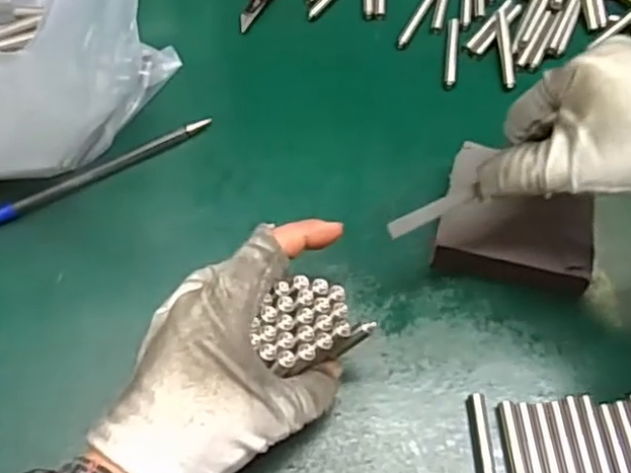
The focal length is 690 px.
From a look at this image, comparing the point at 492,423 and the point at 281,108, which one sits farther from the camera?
the point at 281,108

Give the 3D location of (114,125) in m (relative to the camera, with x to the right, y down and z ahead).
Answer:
(-0.118, -0.067, 0.405)

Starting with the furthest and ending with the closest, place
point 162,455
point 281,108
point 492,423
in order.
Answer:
point 281,108 > point 492,423 > point 162,455

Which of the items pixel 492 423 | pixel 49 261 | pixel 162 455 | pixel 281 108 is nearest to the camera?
pixel 162 455

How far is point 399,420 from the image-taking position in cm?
34.0

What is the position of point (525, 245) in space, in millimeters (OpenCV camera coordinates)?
(108, 4, 350)

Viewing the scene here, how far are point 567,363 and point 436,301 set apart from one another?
72mm

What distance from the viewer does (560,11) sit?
0.46 m

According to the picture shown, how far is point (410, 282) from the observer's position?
0.37 m

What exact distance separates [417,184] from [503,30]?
138 mm

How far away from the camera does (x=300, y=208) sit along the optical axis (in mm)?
393

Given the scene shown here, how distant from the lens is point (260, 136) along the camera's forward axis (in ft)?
1.37

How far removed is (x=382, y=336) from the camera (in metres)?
0.36

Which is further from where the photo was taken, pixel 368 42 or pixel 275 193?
pixel 368 42

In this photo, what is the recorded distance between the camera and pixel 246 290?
11.70 inches

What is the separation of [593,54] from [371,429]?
0.20 metres

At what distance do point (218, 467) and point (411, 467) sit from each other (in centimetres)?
9.4

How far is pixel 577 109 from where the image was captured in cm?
27.9

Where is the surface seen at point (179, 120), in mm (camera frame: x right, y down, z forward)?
(-83, -73, 423)

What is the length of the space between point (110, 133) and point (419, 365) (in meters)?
0.22

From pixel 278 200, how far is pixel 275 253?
97 mm

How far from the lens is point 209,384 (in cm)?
29.0
